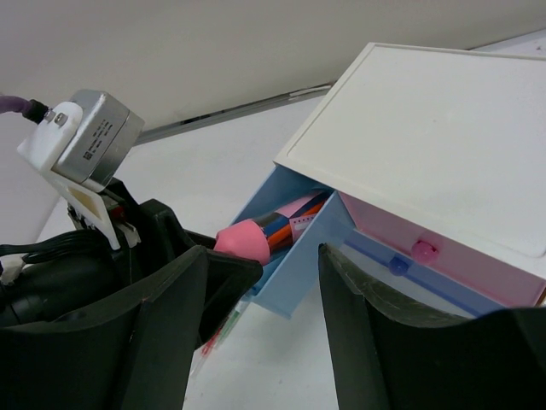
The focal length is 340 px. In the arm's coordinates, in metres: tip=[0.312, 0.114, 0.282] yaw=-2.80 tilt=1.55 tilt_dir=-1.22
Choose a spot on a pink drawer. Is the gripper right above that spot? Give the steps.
Pink drawer: pixel (513, 286)
Going straight down, the gripper lands at: (335, 323)
Gap right in the image: about 0.113 m
Gap up in the image: about 0.019 m
Image right, in the arm's axes = (cos(yaw), sin(yaw)) = (cos(-2.80), sin(-2.80)) = (-0.942, -0.335)
Image up, in the arm's axes = (-sin(yaw), cos(yaw)) = (0.335, -0.942)
Move = gap right * image right + gap up * image up = 0.113 * (-0.942, -0.335) + 0.019 * (0.335, -0.942) = (-0.100, -0.056) m
Goal = tip + move = (0.312, 0.114) + (-0.100, -0.056) = (0.212, 0.058) m
Distance to move = sqrt((-0.100)^2 + (-0.056)^2) = 0.115 m
Lined up (within 0.02 m)? 0.115 >= 0.02, so no
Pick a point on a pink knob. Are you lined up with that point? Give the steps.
Pink knob: pixel (425, 254)
Going straight down, the gripper lands at: (335, 323)
Gap right in the image: about 0.067 m
Gap up in the image: about 0.053 m
Image right, in the arm's axes = (cos(yaw), sin(yaw)) = (cos(-2.80), sin(-2.80)) = (-0.942, -0.335)
Image up, in the arm's axes = (-sin(yaw), cos(yaw)) = (0.335, -0.942)
Move = gap right * image right + gap up * image up = 0.067 * (-0.942, -0.335) + 0.053 * (0.335, -0.942) = (-0.045, -0.072) m
Goal = tip + move = (0.312, 0.114) + (-0.045, -0.072) = (0.267, 0.042) m
Distance to move = sqrt((-0.045)^2 + (-0.072)^2) = 0.085 m
Lined up (within 0.02 m)? 0.085 >= 0.02, so no
